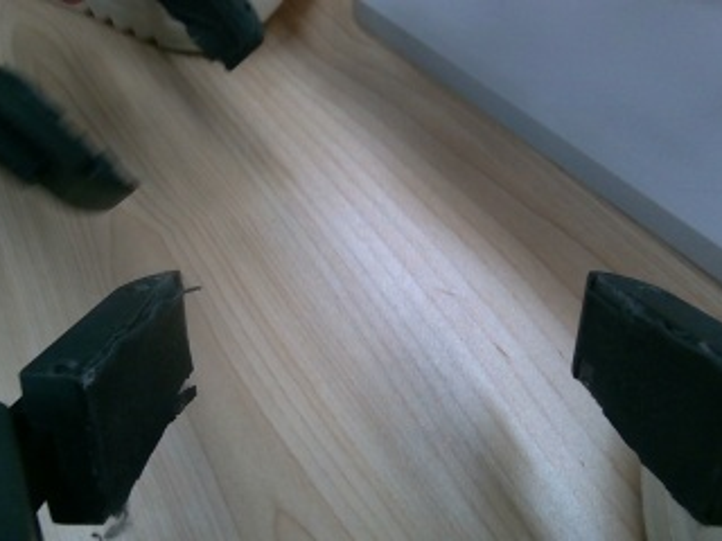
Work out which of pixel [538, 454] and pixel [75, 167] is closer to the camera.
pixel [75, 167]

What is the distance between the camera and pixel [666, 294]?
83 millimetres

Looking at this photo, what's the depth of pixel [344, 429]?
144 millimetres

